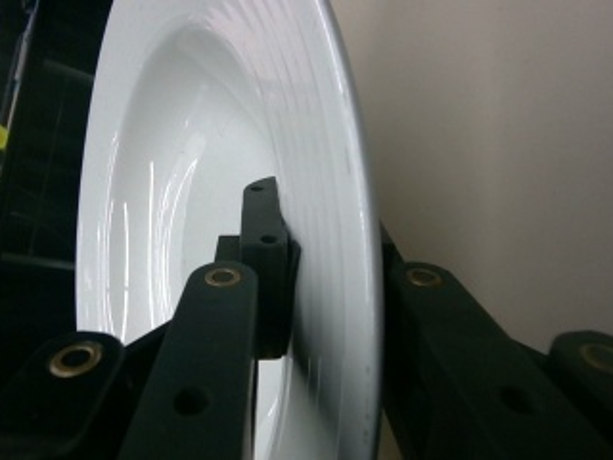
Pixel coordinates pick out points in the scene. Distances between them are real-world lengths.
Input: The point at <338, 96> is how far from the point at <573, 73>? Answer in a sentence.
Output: A straight line from the point at <573, 73> to the point at <338, 96> would be 87 millimetres long.
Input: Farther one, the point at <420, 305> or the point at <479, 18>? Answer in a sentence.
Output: From the camera's viewpoint, the farther of the point at <420, 305> and the point at <479, 18> is the point at <479, 18>.
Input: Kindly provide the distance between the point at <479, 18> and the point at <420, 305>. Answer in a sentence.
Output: Between the point at <479, 18> and the point at <420, 305>, the distance is 119 millimetres.
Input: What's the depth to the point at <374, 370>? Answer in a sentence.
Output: The distance between the lens and the point at <374, 370> is 66 millimetres.
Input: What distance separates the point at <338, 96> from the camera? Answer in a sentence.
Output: The camera sees the point at <338, 96> at a depth of 70 millimetres.
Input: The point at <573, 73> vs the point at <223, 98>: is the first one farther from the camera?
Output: no
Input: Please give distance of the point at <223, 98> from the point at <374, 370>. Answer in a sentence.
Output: A string stretched from the point at <223, 98> to the point at <374, 370> would measure 120 millimetres.
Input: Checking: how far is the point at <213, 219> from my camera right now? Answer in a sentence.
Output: From the viewpoint of this photo, the point at <213, 219> is 173 millimetres away.
